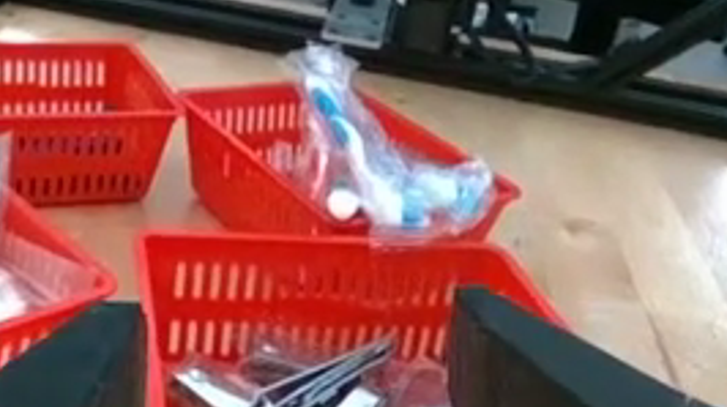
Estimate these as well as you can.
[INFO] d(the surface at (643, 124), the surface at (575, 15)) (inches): 16
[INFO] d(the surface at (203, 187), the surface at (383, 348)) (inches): 6
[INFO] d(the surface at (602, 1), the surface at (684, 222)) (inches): 21
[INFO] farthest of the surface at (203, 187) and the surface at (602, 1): surface at (602, 1)
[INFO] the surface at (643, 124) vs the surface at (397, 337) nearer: surface at (397, 337)
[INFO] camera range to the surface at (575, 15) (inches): 45
